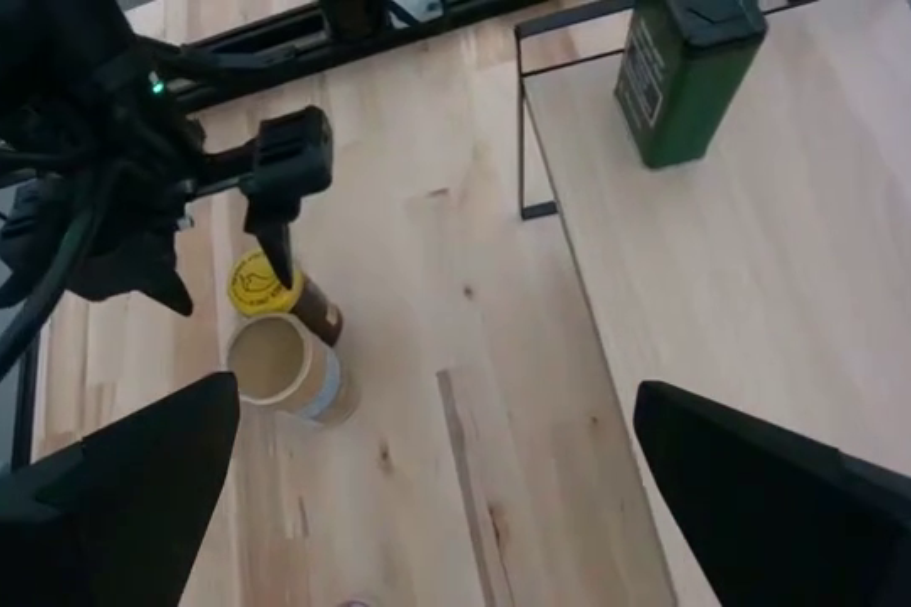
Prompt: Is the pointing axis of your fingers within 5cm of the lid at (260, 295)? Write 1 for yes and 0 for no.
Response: 0

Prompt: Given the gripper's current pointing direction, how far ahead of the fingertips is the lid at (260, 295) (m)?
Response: 0.236

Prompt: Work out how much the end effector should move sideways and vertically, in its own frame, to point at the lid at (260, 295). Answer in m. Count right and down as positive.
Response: -0.093, 0.059

